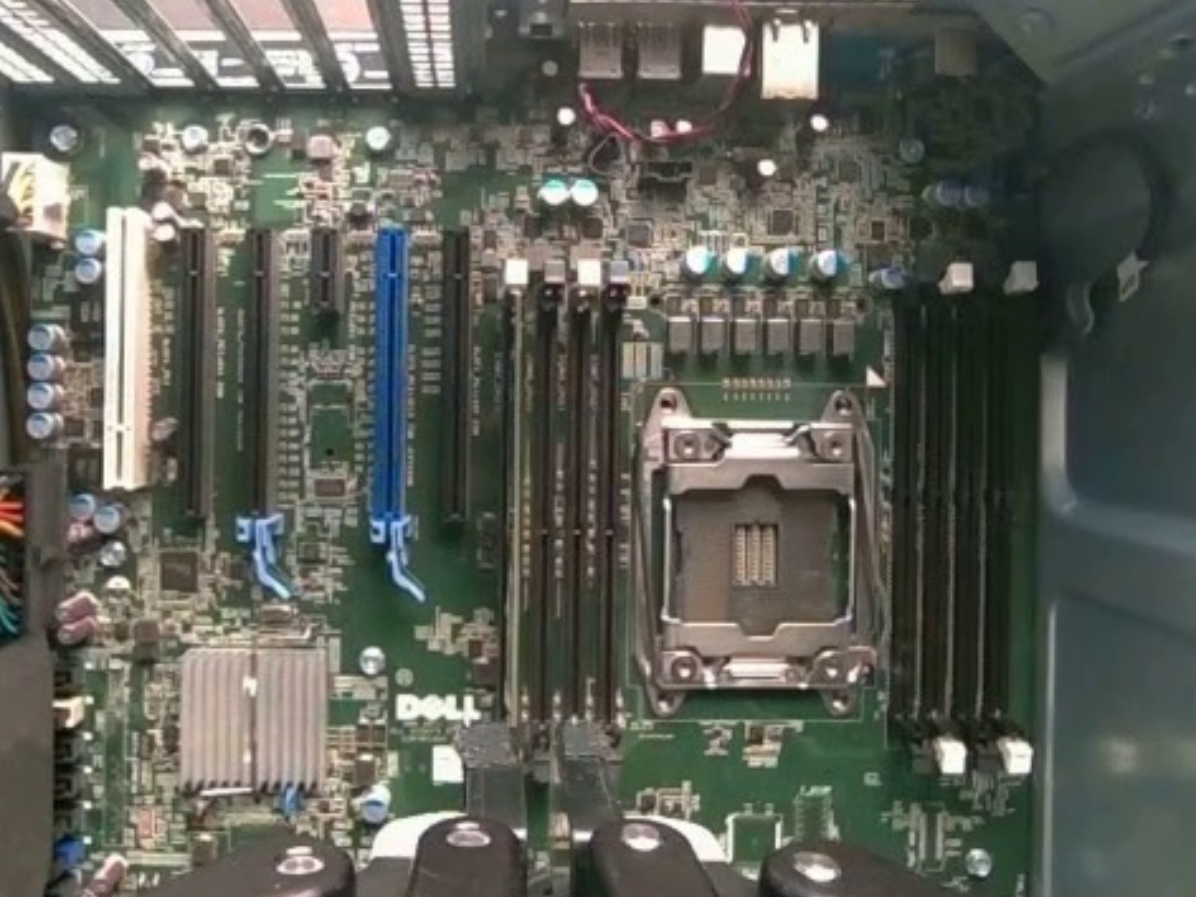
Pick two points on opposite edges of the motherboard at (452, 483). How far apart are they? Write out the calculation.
True size ≈ 30.7 cm
Opposite edges: (71, 489), (1031, 476)
Apparent size = √((1031 - 71)² + (489 - 476)²) = 960 px
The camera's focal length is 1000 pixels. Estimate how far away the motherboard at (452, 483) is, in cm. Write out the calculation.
Depth = focal length · true size / apparent size = 1000 · 30.7 / 960 = 32.0 cm
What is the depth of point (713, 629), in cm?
31.3
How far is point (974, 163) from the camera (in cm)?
32.1
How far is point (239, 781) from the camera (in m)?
0.31
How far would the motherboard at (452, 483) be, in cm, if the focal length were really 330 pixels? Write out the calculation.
Depth = focal length · true size / apparent size = 330 · 30.7 / 960 = 10.6 cm
